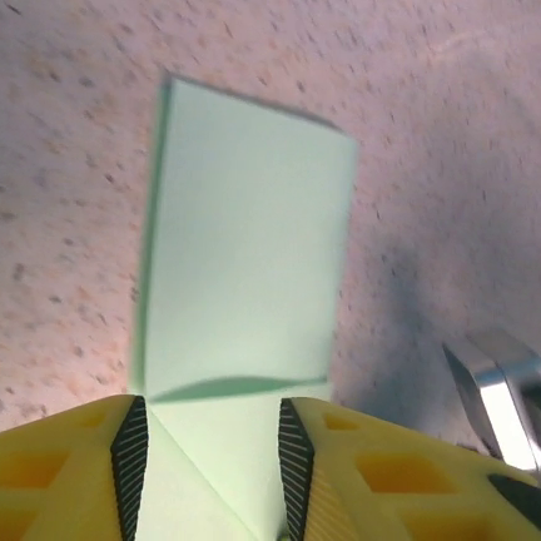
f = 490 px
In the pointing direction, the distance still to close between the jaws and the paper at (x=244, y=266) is 84 mm.
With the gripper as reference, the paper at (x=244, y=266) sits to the right.
